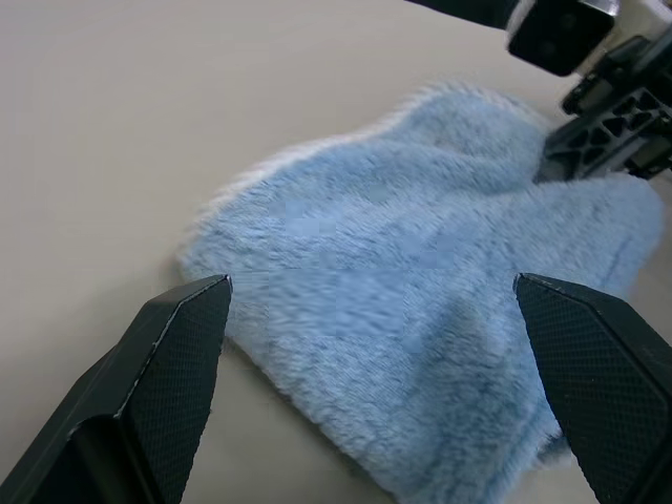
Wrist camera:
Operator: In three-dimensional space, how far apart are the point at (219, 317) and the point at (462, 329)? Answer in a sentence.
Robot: distance from the point at (219, 317) to the point at (462, 329) is roughly 0.066 m
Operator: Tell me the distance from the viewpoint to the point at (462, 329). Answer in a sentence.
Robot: By my estimate, the point at (462, 329) is 0.116 m from the camera.
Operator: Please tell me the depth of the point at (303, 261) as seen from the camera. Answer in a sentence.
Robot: From the viewpoint of this photo, the point at (303, 261) is 0.119 m away.
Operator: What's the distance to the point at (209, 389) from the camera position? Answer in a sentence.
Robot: From the lens, the point at (209, 389) is about 0.088 m away.
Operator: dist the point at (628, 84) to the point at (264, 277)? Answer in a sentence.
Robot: As the crow flies, the point at (628, 84) to the point at (264, 277) is 0.172 m.
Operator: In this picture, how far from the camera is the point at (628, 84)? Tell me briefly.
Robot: The depth at the point at (628, 84) is 0.172 m.
